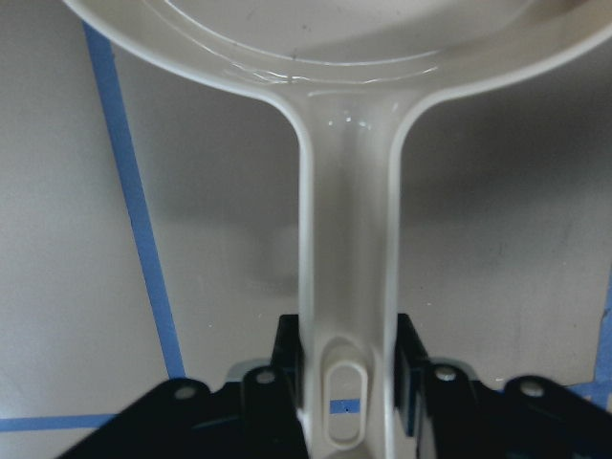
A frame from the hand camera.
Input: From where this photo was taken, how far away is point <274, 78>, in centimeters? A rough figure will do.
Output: Its depth is about 19 centimeters.
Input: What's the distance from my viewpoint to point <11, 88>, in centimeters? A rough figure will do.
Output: Its depth is about 20 centimeters.
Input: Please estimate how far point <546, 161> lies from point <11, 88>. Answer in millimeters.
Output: It comes to 242 millimeters.
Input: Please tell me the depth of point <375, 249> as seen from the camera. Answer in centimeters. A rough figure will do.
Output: Close to 16 centimeters.
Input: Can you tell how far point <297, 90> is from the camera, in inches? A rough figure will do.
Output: Roughly 6 inches.
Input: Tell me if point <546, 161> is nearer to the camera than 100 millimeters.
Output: no
